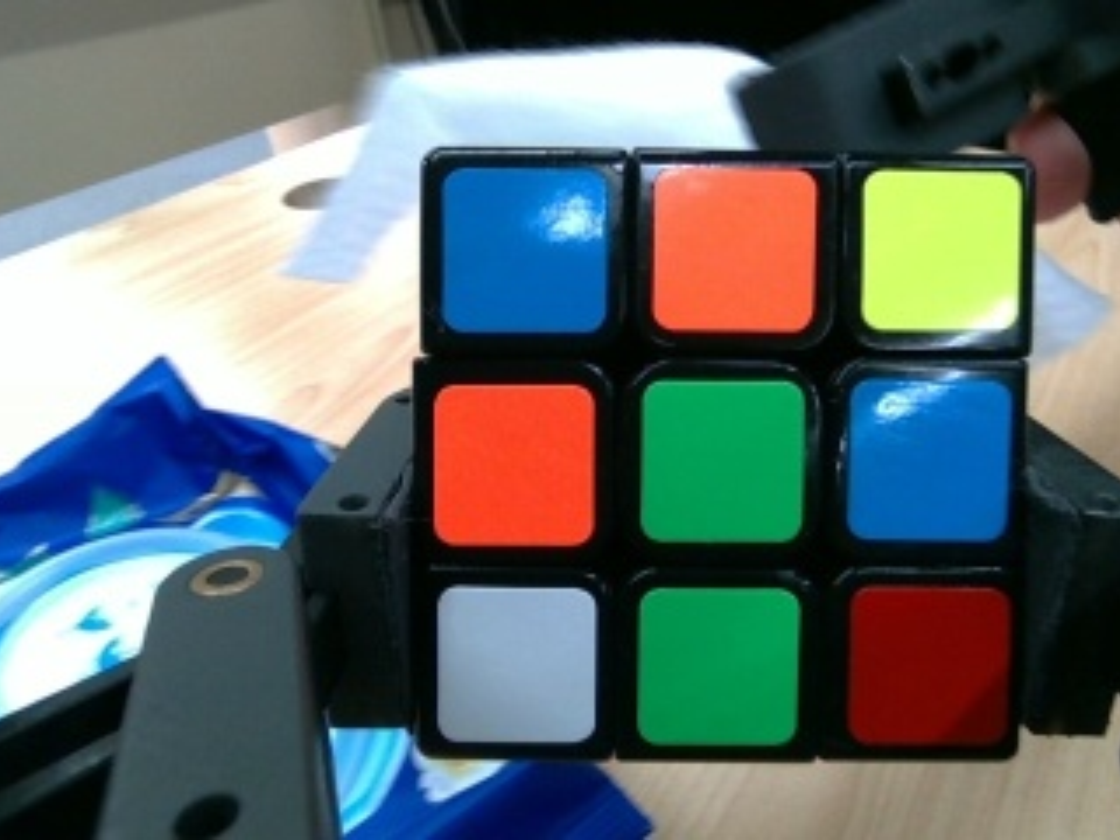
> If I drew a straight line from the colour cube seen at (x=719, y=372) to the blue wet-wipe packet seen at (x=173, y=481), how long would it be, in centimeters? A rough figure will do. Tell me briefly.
Roughly 22 cm in a straight line.
